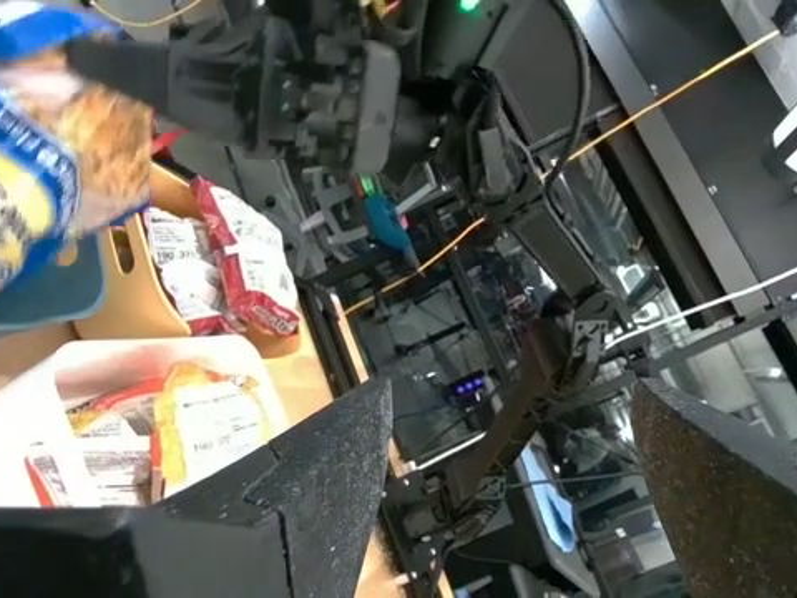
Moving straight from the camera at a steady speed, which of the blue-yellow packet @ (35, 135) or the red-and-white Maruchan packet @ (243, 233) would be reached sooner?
the blue-yellow packet

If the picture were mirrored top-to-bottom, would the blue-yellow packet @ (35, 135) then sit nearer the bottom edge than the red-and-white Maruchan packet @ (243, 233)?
yes

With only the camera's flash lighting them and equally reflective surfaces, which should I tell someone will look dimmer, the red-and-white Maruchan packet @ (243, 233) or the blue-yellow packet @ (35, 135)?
the red-and-white Maruchan packet

